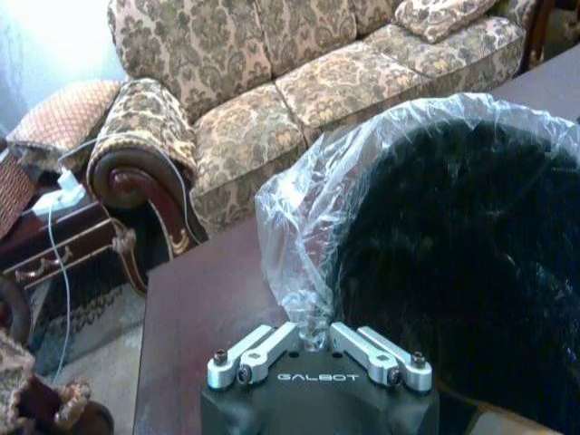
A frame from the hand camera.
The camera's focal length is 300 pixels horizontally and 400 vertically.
### What's the depth to the spot at (171, 255)?
About 1.40 metres from the camera.

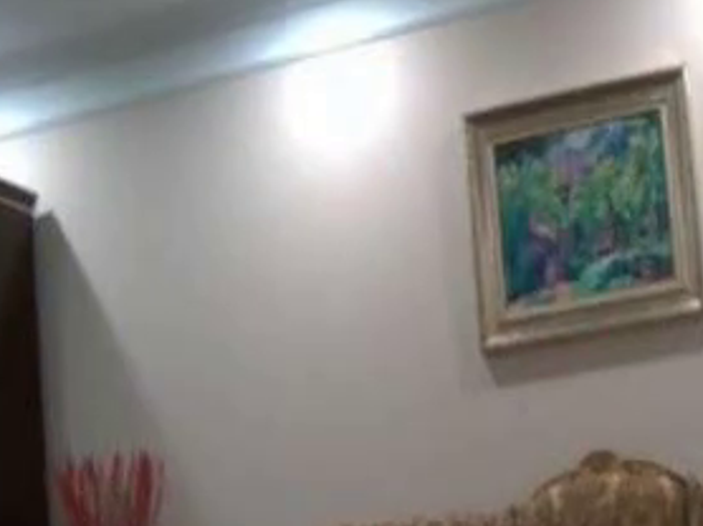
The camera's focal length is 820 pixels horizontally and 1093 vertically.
### What's the depth to the spot at (653, 165)?
About 2.78 metres from the camera.

